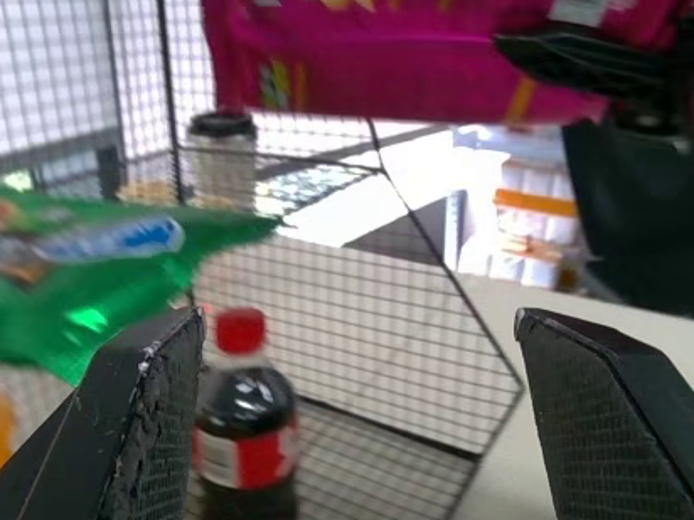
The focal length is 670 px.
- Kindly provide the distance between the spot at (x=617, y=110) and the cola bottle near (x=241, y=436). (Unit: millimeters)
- around 239mm
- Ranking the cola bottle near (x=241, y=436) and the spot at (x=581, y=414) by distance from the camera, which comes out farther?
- the cola bottle near (x=241, y=436)
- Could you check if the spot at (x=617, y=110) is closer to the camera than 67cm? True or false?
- true
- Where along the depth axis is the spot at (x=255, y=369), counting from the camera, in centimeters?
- around 34.5cm
